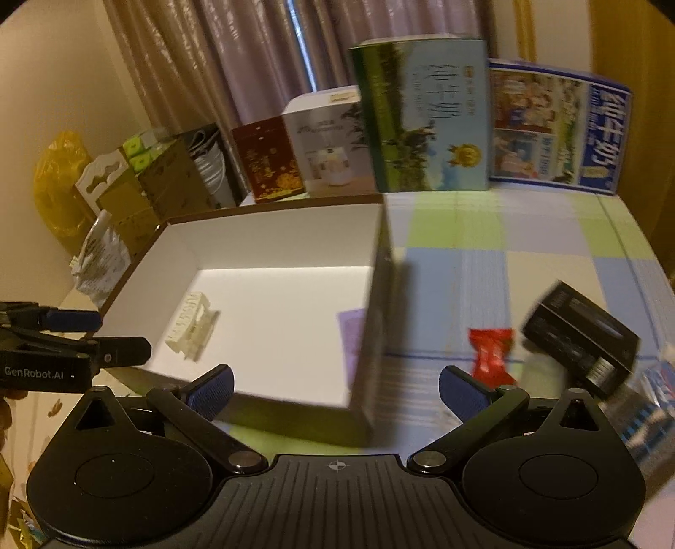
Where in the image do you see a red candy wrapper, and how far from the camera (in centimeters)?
[492, 351], 28.8 centimeters

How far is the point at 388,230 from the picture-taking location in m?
0.36

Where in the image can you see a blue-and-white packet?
(650, 389)

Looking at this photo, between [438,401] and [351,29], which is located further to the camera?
[351,29]

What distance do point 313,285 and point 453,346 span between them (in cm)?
20.5

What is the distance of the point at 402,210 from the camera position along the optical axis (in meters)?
0.51

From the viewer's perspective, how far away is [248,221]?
411mm

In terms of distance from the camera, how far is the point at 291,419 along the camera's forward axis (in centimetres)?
23.7

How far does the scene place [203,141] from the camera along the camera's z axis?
4.206 ft

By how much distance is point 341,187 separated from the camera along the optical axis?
1.852 feet

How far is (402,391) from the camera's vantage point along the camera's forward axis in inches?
12.28

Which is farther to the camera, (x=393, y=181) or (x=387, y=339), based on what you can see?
(x=393, y=181)

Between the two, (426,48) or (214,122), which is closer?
(426,48)

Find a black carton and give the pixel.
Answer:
(582,338)

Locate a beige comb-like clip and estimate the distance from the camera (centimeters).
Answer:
(192,330), 38.6 centimeters

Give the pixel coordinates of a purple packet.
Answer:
(352, 338)

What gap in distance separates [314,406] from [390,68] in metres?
0.45

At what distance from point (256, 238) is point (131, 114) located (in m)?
1.76

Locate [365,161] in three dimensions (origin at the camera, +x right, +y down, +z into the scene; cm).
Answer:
(5.0, -22.5, 51.3)

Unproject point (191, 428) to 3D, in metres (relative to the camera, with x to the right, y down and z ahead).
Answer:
(-0.036, 0.033, 0.067)

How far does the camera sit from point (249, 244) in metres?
0.45

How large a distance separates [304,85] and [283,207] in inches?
46.66
